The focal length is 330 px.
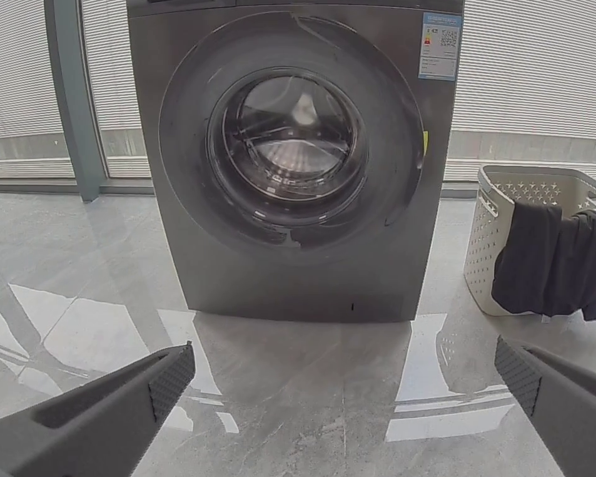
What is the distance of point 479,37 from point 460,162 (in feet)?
1.839

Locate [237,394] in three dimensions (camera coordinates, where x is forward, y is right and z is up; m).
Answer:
(0.683, -0.132, -0.336)

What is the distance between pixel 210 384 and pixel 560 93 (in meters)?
1.729

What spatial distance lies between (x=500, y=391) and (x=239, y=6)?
913mm

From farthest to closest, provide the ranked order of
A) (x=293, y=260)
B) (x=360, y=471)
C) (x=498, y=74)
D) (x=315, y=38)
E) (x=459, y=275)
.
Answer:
(x=498, y=74) > (x=459, y=275) > (x=293, y=260) > (x=360, y=471) > (x=315, y=38)

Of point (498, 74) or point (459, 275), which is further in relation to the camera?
point (498, 74)

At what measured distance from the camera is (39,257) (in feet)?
3.551

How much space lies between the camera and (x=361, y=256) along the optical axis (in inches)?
27.20

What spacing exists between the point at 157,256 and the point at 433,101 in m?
0.980

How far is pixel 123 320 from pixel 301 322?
1.598 feet

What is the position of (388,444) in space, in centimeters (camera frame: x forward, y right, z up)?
(56.8, 16.1, -40.0)

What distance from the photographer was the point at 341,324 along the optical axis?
2.714 ft

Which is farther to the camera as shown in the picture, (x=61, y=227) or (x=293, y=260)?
(x=61, y=227)

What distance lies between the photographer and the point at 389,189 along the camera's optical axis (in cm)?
59.7

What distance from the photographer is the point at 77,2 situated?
105.1 cm

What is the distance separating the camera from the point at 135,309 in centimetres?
89.3

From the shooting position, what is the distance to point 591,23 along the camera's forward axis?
0.881m

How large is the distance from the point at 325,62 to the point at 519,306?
2.173 feet

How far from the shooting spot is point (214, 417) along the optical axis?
63.8cm

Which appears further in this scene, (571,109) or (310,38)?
(571,109)

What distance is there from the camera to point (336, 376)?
2.322ft

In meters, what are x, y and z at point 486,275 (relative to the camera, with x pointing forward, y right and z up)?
(0.756, 0.478, -0.109)

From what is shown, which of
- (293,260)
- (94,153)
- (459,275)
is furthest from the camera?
(94,153)
